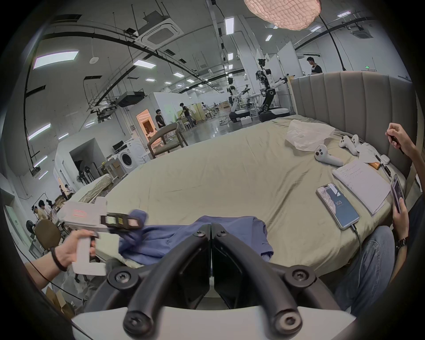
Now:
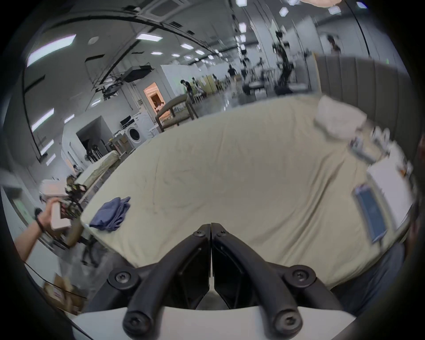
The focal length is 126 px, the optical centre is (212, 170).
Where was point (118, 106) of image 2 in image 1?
[111, 130]
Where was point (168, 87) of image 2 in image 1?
[159, 115]
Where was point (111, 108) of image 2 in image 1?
[105, 131]
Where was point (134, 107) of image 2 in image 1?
[127, 133]
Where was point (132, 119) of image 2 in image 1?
[125, 145]
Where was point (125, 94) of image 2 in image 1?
[118, 119]
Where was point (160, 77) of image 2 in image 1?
[153, 104]
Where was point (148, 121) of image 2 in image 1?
[140, 148]
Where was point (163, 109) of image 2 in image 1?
[155, 136]
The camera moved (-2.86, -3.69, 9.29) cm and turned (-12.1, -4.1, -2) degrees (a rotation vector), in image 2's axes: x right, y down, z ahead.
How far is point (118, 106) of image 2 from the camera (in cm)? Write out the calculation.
Match in image 1: (111, 130)
Lens distortion: too large to triangulate
Depth by eye ≈ 568.5 cm
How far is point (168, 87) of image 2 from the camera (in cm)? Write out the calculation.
Match in image 1: (159, 115)
Lens distortion: too large to triangulate
Depth by eye ≈ 602.7 cm
